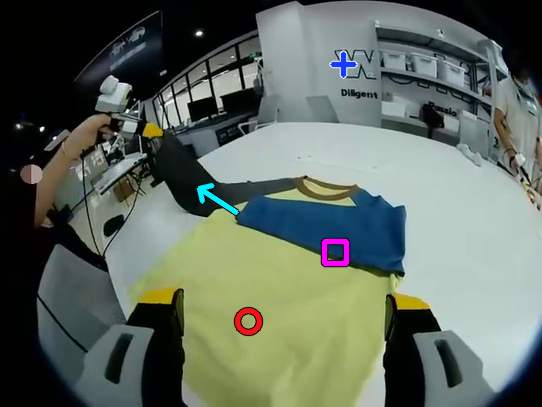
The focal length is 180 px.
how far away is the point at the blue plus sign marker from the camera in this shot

About 1726 millimetres.

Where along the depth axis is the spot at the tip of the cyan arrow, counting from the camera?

About 393 millimetres.

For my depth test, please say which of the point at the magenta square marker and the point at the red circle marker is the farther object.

The point at the magenta square marker.

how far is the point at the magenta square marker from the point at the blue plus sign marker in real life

About 2688 millimetres.

